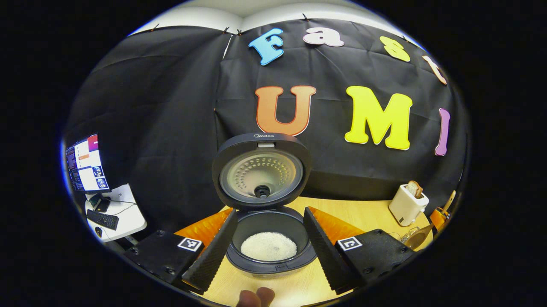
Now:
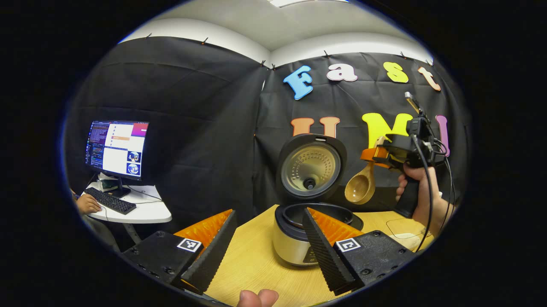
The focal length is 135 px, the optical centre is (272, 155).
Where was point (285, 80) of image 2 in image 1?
[251, 44]
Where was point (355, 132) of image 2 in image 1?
[336, 107]
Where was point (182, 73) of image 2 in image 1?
[127, 65]
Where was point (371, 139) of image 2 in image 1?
[356, 118]
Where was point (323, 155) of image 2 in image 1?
[276, 162]
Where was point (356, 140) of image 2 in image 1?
[335, 117]
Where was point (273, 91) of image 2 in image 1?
[236, 57]
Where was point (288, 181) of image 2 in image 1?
[234, 188]
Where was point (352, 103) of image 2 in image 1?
[335, 72]
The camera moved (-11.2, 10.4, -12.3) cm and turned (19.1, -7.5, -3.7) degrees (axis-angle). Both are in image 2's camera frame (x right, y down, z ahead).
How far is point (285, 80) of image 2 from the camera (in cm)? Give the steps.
Same point in image 1: (251, 44)
Lens distortion: too large to triangulate
Depth ≈ 101.2 cm
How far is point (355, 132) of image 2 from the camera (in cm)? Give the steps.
Same point in image 1: (336, 107)
Lens distortion: too large to triangulate
Depth ≈ 66.1 cm
